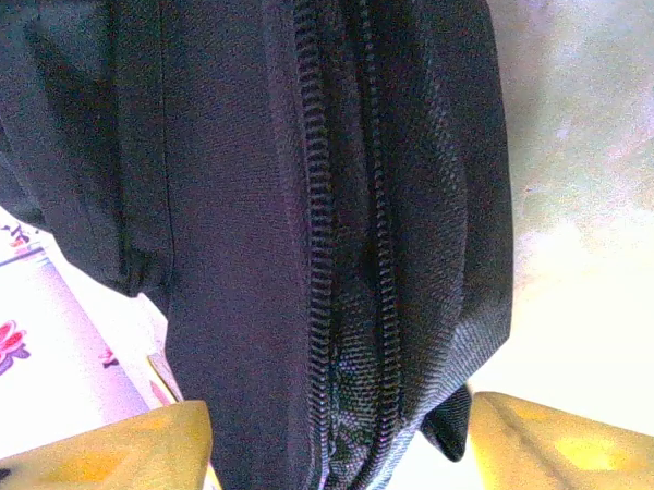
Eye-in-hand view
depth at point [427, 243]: 3.6 inches
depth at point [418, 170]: 3.4 inches
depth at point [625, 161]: 4.2 inches
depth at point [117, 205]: 9.5 inches
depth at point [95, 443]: 2.8 inches
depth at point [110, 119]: 8.7 inches
